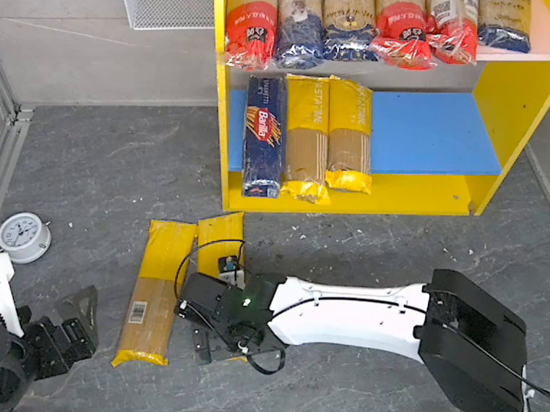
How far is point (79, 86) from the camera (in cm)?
123.4
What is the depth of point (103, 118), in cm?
121.5
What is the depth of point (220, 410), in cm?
81.9
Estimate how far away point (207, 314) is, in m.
0.666
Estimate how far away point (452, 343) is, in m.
0.468
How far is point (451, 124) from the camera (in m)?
1.005
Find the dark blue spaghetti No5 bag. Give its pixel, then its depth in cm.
(265, 117), 95.9 cm
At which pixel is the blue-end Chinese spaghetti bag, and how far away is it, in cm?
(350, 35), 70.4 cm
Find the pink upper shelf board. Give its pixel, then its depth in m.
(546, 45), 0.740 m
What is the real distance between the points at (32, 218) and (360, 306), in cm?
68.1
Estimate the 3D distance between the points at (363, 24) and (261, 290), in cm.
37.9
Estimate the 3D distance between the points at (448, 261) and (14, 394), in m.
0.778
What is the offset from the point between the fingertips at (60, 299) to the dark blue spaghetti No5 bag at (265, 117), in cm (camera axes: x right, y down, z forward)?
26.7, -24.2, 31.9
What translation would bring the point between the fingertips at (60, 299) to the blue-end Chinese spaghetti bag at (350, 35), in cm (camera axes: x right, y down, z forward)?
36.7, -33.6, 6.4
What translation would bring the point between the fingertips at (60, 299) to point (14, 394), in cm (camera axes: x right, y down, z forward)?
0.5, 4.9, -14.4
